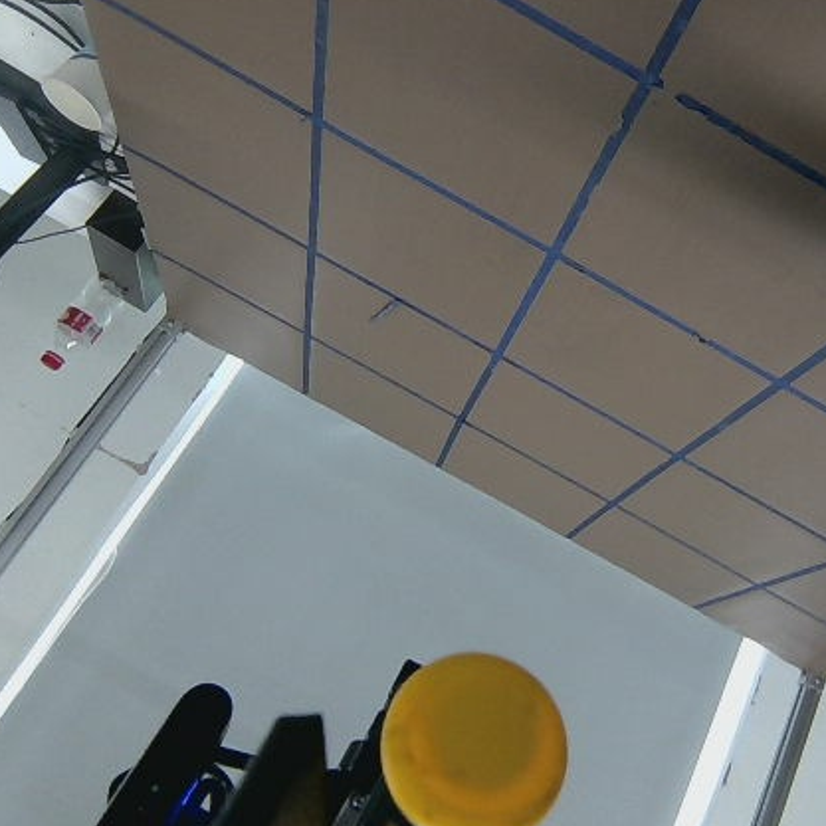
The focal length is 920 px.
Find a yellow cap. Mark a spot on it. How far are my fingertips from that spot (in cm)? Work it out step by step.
Where the fingertips would meet: pixel (600, 729), depth ~ 16.0 cm
Yellow cap: pixel (474, 749), depth ~ 20.3 cm
Ahead = object depth - fingertip depth = 20.3 - 16.0 = 4.3 cm
Right of the fingertips ~ -2.5 cm
Down from the fingertips ~ 2.0 cm
Straight-line distance = sqrt(ahead**2 + right**2 + down**2) = sqrt(4.3**2 + (-2.5)**2 + 2.0**2) = 5.4 cm
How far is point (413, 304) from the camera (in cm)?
103.5
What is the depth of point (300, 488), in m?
2.462
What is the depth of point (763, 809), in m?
1.408
